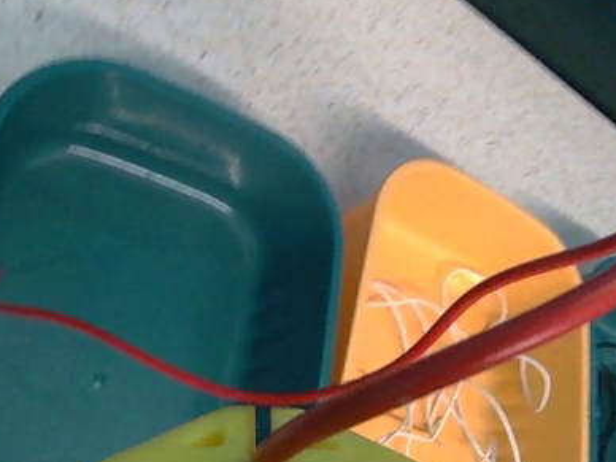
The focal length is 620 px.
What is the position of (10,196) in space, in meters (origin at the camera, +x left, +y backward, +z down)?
(0.136, -0.271, -0.016)

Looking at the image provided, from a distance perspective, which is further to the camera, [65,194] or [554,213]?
[554,213]

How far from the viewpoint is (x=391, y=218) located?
39.1 centimetres

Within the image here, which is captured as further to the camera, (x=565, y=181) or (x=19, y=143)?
(x=565, y=181)

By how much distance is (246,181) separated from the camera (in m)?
0.32

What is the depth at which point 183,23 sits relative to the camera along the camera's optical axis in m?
0.36

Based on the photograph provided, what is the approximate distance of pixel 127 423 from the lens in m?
0.28

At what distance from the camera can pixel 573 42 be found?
549 millimetres

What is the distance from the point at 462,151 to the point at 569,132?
0.15m

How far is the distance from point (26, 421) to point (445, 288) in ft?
0.87

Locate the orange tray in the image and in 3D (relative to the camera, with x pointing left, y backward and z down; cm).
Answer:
(445,213), at (-8.3, -38.5, -1.1)

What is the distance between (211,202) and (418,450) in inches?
7.29

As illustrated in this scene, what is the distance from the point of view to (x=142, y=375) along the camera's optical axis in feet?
0.94

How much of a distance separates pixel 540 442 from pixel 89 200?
28.3cm

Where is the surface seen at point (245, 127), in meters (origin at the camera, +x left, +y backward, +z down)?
(0.029, -0.286, -0.048)

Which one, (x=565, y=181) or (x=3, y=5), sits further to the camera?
(x=565, y=181)

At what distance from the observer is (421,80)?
0.47m

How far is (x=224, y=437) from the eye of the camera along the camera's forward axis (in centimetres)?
8.1
